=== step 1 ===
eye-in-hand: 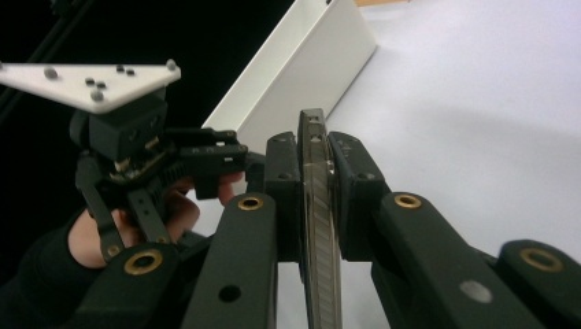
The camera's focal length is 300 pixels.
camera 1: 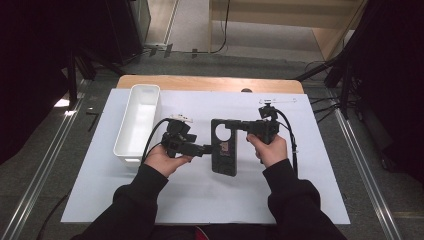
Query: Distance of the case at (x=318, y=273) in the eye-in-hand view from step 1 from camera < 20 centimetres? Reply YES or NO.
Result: YES
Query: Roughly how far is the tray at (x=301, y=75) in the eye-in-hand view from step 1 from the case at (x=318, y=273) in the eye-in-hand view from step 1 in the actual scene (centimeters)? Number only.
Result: 28.1
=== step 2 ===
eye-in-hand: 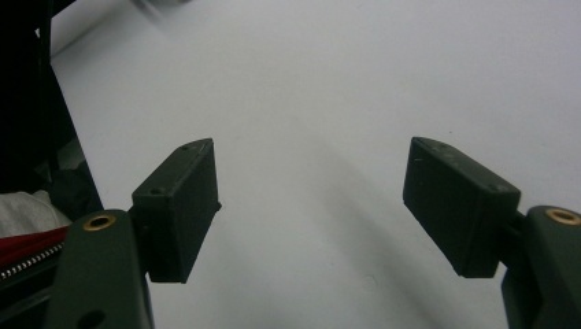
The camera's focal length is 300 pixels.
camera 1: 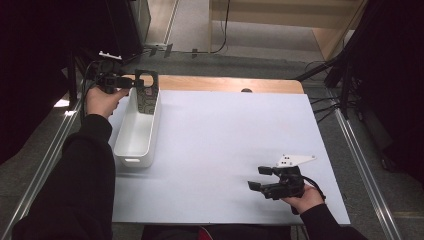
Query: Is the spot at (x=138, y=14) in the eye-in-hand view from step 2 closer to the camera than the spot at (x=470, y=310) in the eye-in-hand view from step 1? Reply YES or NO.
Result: NO
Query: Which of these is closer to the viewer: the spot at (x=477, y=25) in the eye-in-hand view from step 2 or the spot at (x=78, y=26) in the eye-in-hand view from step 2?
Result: spot at (x=477, y=25) in the eye-in-hand view from step 2
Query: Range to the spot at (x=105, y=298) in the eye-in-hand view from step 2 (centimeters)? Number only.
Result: 5.2
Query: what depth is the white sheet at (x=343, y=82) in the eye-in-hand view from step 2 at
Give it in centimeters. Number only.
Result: 20.4
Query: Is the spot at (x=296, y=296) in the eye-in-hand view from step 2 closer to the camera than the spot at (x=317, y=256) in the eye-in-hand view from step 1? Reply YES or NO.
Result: NO
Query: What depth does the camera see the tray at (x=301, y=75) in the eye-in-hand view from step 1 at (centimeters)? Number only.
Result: 33.6
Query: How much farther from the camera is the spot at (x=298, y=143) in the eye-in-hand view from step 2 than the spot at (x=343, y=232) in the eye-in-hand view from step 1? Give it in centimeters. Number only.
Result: 10.6
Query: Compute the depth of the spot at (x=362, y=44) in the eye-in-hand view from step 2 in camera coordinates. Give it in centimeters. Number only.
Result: 21.7
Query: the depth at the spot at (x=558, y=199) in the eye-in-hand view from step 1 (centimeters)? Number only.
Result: 18.3
